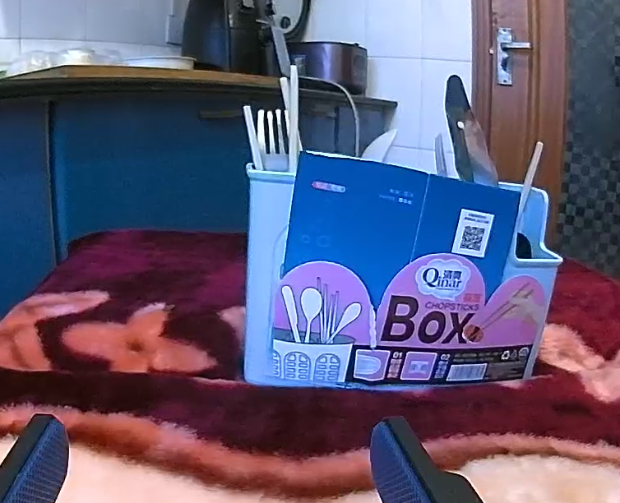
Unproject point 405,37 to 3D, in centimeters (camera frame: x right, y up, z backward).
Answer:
(33.3, 70.0, -155.0)

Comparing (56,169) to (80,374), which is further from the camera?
(56,169)

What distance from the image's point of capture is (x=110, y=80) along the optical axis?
62.5 centimetres

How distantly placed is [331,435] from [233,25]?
1.17 meters

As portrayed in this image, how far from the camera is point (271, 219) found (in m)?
0.25

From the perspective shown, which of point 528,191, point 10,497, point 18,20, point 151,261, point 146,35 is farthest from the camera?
point 146,35

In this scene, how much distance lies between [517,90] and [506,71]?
66mm

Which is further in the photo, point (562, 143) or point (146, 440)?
point (562, 143)

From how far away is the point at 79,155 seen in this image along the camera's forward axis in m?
0.63

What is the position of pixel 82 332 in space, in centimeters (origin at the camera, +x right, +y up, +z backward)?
(-15.3, -5.4, -31.5)

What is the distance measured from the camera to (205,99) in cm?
83.9

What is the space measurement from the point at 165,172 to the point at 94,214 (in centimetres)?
15.6

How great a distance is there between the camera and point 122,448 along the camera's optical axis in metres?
0.20

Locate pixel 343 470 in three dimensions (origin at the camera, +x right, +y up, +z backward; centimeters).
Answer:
(1.6, -9.2, -20.1)

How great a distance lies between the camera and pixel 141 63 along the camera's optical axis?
103.3 cm

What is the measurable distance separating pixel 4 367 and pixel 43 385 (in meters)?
0.07

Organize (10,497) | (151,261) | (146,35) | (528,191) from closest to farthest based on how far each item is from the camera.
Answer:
(10,497) → (528,191) → (151,261) → (146,35)

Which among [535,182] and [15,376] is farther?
[535,182]

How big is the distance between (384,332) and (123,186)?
1.844ft

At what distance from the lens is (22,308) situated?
0.33 meters

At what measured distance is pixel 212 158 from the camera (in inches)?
34.78

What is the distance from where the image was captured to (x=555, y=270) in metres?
0.28

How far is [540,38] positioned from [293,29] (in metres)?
0.81
